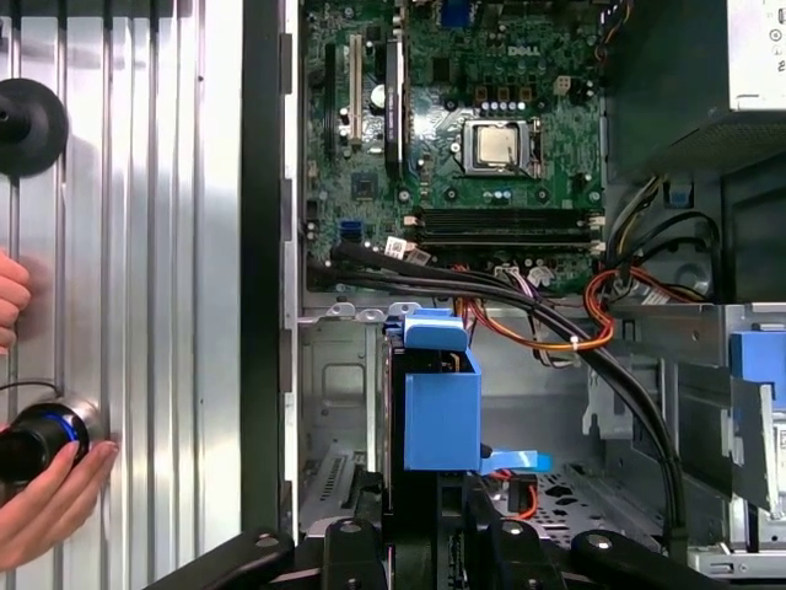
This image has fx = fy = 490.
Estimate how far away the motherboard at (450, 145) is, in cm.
40.4
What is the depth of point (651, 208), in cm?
40.6
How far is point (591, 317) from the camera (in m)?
0.35
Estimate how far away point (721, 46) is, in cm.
26.5
